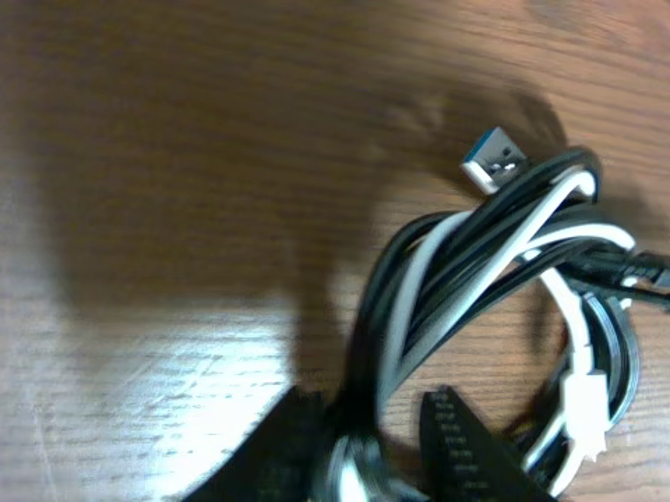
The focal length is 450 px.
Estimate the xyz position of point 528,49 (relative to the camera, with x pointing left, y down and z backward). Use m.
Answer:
(-0.055, -0.057, -0.123)

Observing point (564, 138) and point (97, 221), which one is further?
point (564, 138)

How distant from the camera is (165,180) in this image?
105 mm

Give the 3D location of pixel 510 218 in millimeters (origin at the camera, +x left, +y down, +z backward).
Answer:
(-39, -7, -98)

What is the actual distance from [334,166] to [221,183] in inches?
1.09

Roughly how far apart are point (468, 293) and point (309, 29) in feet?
0.23

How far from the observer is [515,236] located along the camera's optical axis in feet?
0.32

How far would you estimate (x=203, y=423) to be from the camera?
121 millimetres

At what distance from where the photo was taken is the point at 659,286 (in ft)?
0.39

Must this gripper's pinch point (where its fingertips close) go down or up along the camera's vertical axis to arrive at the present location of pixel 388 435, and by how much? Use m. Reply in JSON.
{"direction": "down", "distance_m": 0.023}

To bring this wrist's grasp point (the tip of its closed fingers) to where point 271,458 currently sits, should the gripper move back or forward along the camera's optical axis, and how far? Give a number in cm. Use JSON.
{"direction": "back", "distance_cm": 3.0}

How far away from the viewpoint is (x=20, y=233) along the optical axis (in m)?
0.10

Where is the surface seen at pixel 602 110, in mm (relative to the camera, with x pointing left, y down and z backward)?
(-84, -44, -135)

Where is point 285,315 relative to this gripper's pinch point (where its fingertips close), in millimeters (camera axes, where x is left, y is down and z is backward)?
(20, -17, -26)

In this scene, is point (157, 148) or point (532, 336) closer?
point (157, 148)

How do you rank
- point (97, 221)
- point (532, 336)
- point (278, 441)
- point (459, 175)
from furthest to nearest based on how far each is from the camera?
point (532, 336)
point (459, 175)
point (97, 221)
point (278, 441)

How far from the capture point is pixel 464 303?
92 millimetres

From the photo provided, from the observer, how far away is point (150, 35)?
98 millimetres

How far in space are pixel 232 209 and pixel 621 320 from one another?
0.12m

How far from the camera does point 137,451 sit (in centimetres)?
11.8

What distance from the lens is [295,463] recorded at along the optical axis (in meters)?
0.08

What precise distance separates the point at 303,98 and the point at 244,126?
0.051 feet

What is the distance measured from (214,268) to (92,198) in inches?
1.17

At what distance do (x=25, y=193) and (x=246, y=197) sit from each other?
0.04 m

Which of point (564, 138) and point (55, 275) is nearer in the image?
point (55, 275)

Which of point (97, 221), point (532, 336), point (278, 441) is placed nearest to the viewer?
point (278, 441)

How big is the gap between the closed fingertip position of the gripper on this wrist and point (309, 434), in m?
0.01
